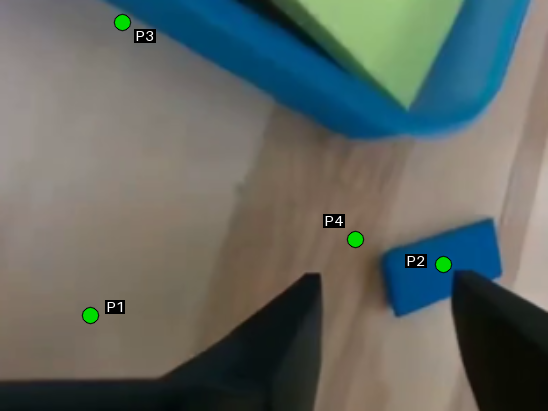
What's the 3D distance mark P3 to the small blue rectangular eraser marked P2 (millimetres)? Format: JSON {"estimate_mm": 115}
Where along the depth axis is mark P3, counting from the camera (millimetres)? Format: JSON {"estimate_mm": 120}
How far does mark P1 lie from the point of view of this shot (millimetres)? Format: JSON {"estimate_mm": 116}
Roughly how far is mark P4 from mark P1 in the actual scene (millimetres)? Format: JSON {"estimate_mm": 74}
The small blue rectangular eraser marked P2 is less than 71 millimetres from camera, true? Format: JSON {"estimate": false}
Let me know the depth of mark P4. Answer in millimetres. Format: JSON {"estimate_mm": 138}
